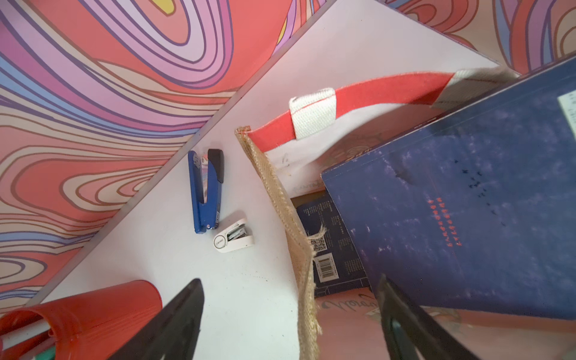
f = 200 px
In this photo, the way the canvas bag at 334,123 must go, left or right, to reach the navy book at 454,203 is right.
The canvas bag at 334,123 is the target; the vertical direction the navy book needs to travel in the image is up.
